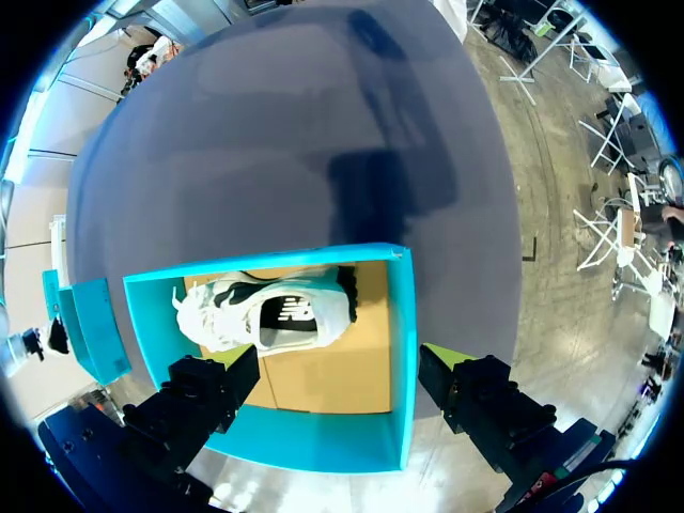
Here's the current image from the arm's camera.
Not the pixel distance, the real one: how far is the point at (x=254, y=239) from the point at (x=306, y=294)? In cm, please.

15.5 centimeters

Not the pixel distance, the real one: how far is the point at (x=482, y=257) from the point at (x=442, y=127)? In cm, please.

21.1 centimeters

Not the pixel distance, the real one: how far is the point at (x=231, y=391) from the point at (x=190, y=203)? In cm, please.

38.0 centimeters

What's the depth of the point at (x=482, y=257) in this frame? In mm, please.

297 millimeters

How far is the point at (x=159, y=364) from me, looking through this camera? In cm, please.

24.7 centimeters

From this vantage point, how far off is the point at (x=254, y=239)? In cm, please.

32.9 centimeters

